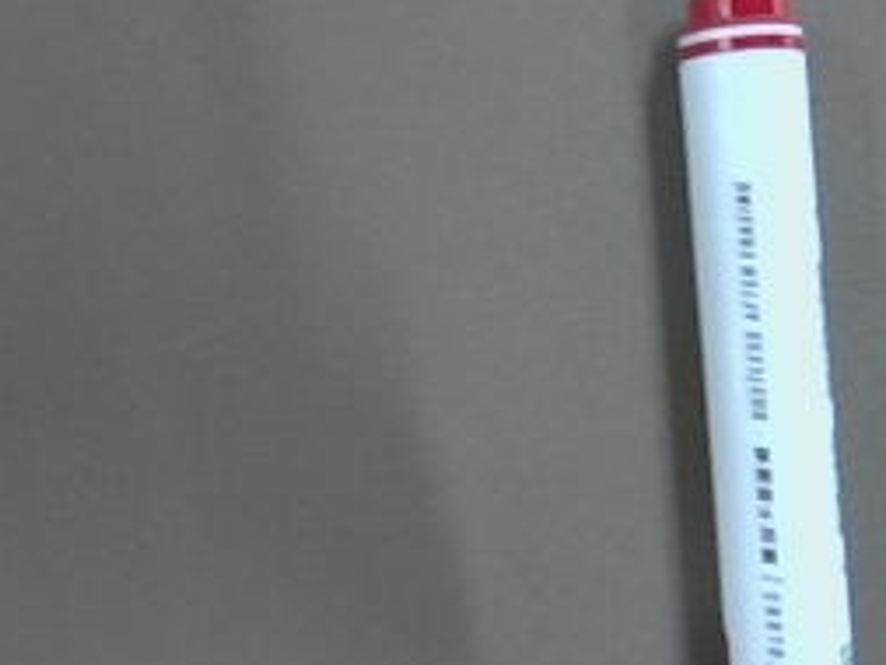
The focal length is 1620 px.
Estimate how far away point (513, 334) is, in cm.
20.1
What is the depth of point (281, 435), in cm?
19.7
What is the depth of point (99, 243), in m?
0.197
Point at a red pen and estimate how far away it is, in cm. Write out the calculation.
Pixel: (779, 498)
Edge pixels: (715, 510), (838, 501)
Apparent size = √((838 - 715)² + (510 - 501)²) = 123 px
Real size ≈ 1.4 cm
Depth = focal length × real size / apparent size = 1620 × 1.4 / 123 = 18.4 cm
